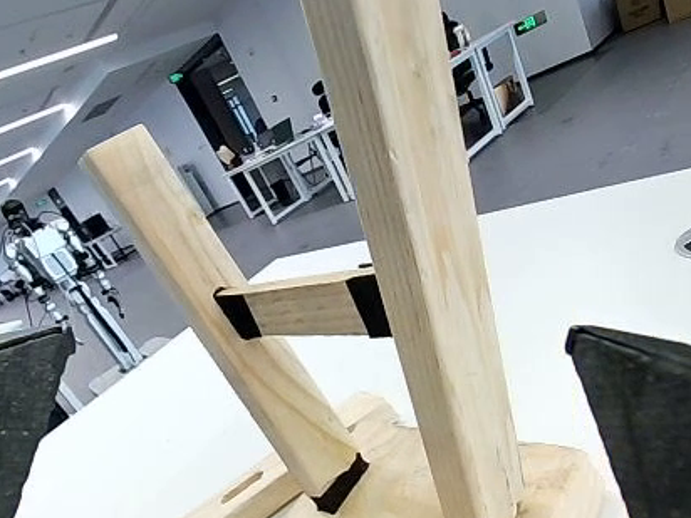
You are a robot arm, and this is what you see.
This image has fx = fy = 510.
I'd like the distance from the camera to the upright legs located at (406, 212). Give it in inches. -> 5.7 in
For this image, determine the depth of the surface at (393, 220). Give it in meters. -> 0.148 m
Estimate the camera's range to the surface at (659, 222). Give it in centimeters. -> 42.1 cm
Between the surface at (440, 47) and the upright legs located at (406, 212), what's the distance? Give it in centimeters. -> 4.5 cm
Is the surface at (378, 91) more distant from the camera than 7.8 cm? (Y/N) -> Y
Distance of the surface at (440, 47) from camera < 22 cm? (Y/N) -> Y
